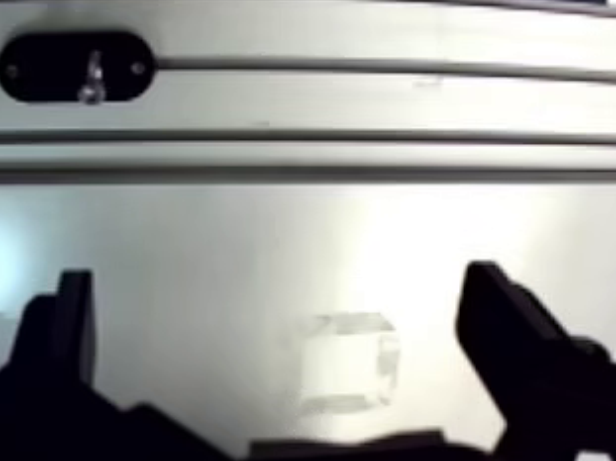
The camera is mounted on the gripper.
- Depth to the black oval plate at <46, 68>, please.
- I'd estimate 45.3 cm.
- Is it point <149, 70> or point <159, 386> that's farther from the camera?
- Point <159, 386> is farther.
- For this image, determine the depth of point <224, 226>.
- Roughly 53.1 cm.
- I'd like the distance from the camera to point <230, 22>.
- Its depth is about 48.0 cm.
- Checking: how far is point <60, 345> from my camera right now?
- About 12.8 cm.
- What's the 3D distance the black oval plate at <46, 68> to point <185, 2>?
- Close to 9.9 cm.
